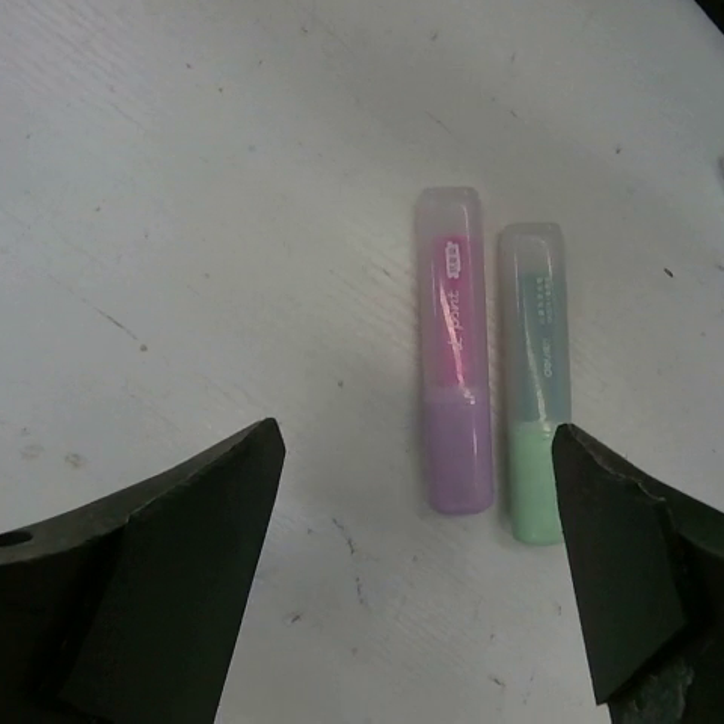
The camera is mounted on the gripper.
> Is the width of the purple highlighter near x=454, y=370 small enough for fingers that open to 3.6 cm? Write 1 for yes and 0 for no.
1
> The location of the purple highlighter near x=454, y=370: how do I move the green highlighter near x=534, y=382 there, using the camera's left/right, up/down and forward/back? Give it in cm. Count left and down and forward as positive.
[+3.0, -0.4, -0.4]
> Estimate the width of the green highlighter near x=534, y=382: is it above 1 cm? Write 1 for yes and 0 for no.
1
